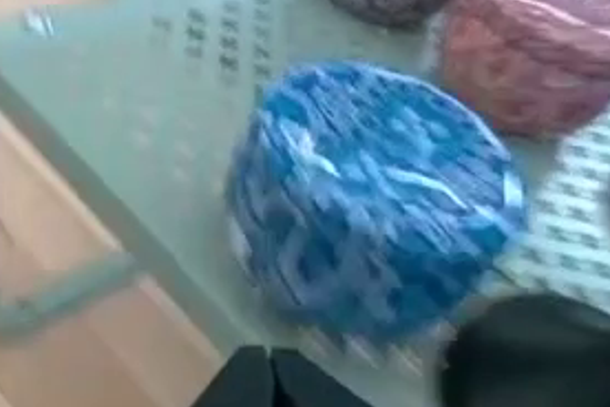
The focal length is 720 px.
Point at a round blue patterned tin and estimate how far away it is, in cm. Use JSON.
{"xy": [374, 191], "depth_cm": 14.4}
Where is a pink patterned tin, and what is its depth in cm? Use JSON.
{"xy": [551, 40], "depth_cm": 21.7}
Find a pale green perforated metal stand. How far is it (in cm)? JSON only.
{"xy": [124, 80], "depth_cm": 20.6}
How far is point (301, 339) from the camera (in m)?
0.16
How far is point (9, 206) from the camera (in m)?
0.35
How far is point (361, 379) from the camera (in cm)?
15.8
